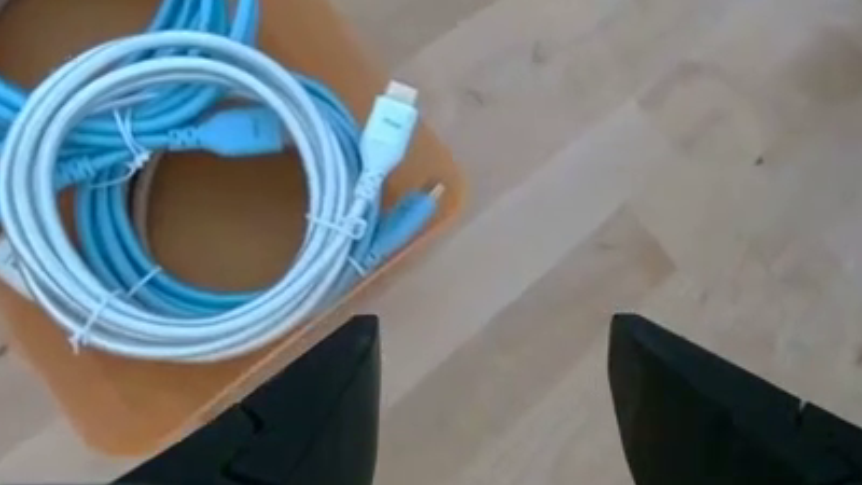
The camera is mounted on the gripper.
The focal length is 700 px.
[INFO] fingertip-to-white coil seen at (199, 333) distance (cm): 19.8
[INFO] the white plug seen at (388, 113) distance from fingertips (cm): 20.6
